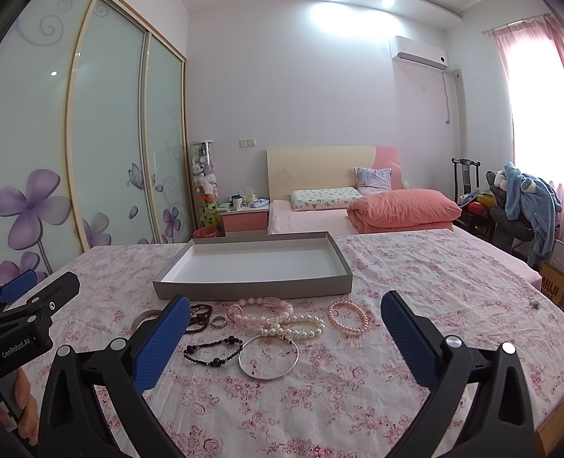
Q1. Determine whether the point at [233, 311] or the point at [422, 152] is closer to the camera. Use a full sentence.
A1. For the point at [233, 311] versus the point at [422, 152], closer to the camera is the point at [233, 311].

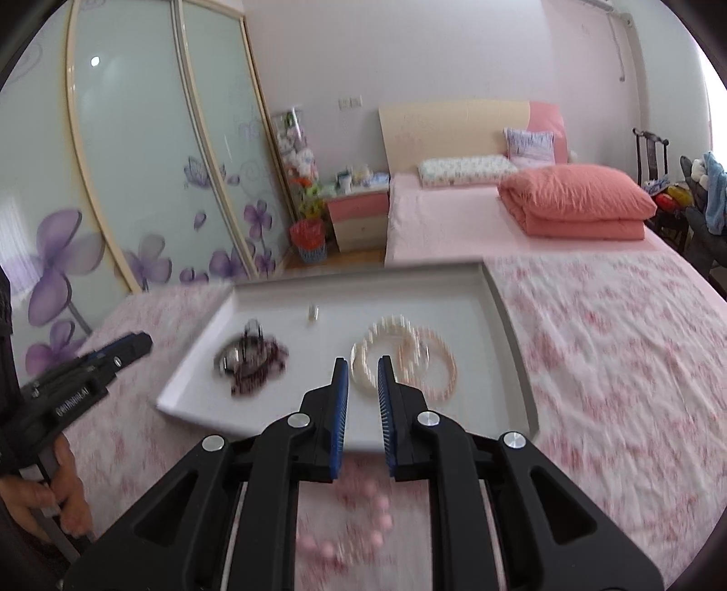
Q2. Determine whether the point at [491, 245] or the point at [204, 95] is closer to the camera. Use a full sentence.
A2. For the point at [491, 245] versus the point at [204, 95], closer to the camera is the point at [491, 245].

